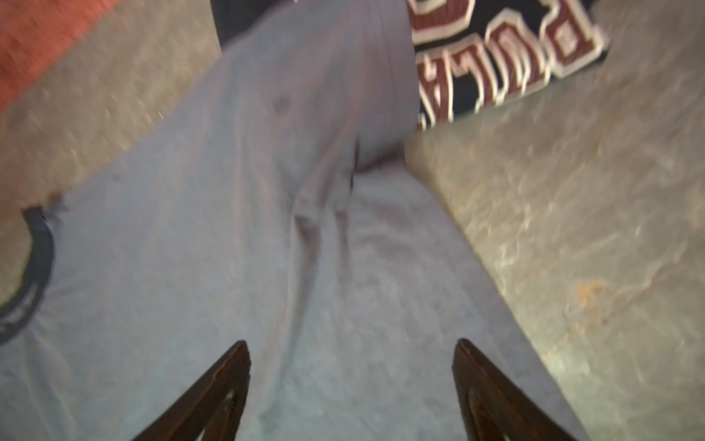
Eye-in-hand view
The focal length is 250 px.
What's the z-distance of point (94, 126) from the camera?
About 30cm.
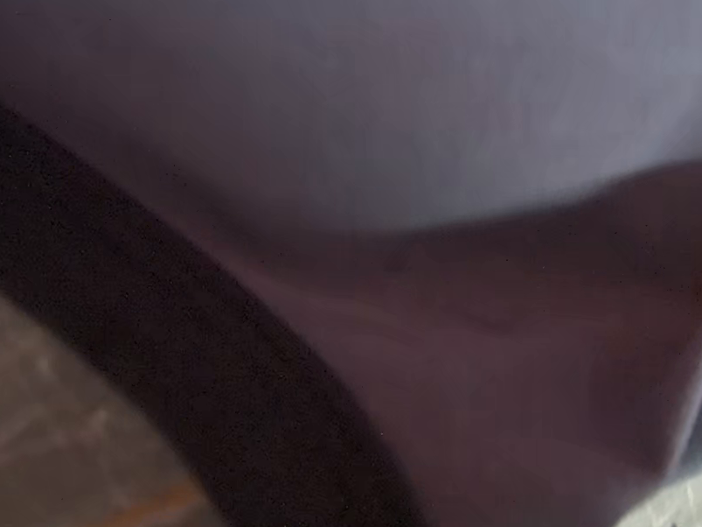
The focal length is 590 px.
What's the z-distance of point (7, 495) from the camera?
About 10cm.
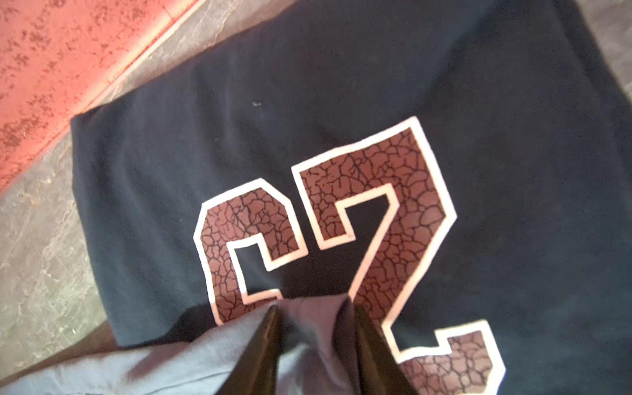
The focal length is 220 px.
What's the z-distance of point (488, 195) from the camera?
About 8cm.
